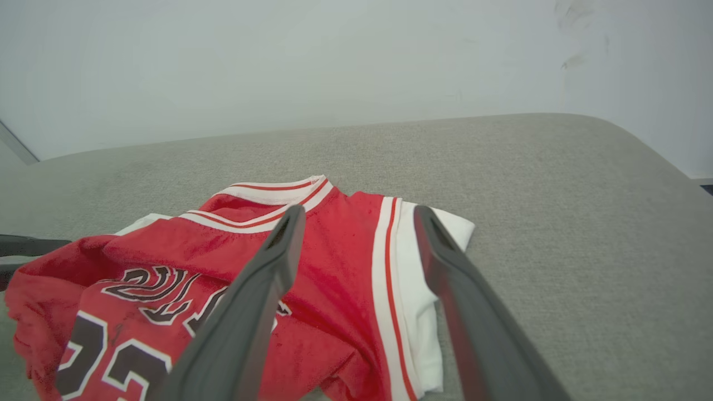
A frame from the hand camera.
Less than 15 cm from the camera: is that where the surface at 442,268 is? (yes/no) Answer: yes
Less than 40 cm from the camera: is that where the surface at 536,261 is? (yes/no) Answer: yes
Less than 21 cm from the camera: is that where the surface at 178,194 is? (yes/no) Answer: no
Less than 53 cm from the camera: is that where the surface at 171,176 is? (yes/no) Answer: yes
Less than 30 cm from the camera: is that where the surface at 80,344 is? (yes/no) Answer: yes
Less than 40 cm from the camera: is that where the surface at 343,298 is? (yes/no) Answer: yes
